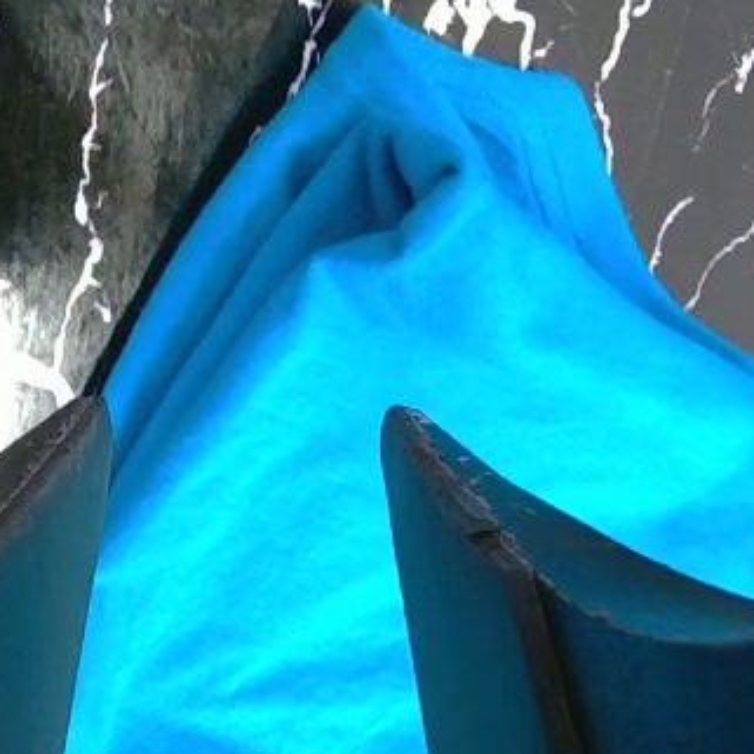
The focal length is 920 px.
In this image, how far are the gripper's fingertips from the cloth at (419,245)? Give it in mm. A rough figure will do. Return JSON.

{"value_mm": 55}

